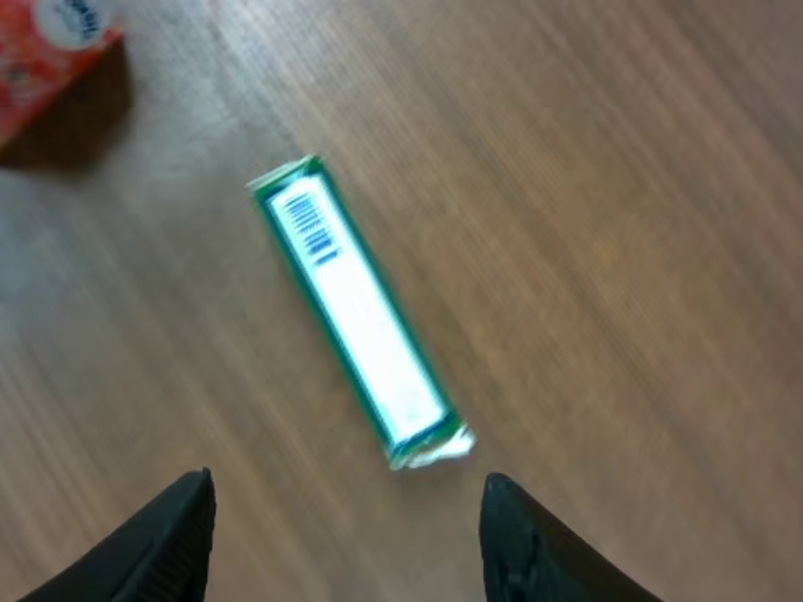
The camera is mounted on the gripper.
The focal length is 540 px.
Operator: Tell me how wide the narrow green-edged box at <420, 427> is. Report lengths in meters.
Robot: 0.021 m
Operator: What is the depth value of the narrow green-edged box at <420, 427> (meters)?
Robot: 0.158 m
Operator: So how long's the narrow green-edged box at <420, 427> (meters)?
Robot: 0.100 m
